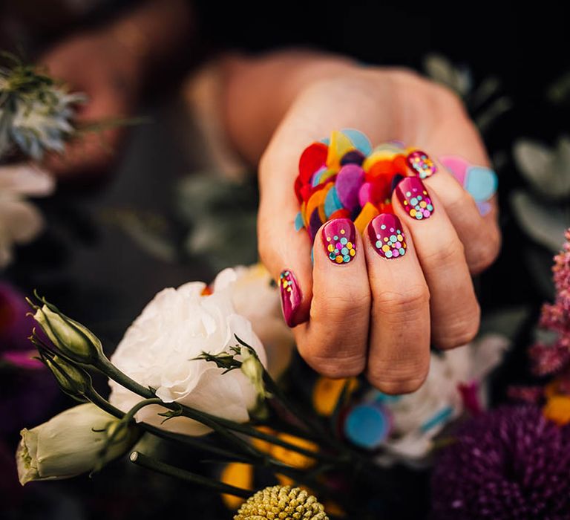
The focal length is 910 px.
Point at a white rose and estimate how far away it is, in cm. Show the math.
Pixel: (177, 354)
Edges: (175, 431), (196, 281)
Apparent size = sqrt((196 - 175)^2 + (431 - 281)^2) = 151 px
True size ≈ 4.2 cm
Depth = focal length * true size / apparent size = 910 * 4.2 / 151 = 25.3 cm
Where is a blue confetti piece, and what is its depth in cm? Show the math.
Pixel: (367, 426)
Edges: (344, 431), (389, 420)
Apparent size = sqrt((389 - 344)^2 + (431 - 420)^2) = 46 px
True size ≈ 1.5 cm
Depth = focal length * true size / apparent size = 910 * 1.5 / 46 = 29.7 cm
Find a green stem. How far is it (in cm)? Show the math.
Pixel: (207, 417)
Edges: (96, 366), (334, 460)
Apparent size = sqrt((334 - 96)^2 + (460 - 366)^2) = 256 px
True size ≈ 6.9 cm
Depth = focal length * true size / apparent size = 910 * 6.9 / 256 = 24.5 cm
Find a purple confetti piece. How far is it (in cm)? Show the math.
Pixel: (349, 185)
Edges: (346, 209), (352, 164)
Apparent size = sqrt((352 - 346)^2 + (209 - 164)^2) = 45 px
True size ≈ 1.3 cm
Depth = focal length * true size / apparent size = 910 * 1.3 / 45 = 26.3 cm
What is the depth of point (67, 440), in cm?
23.1
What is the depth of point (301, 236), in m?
0.275
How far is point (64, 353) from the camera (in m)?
0.230
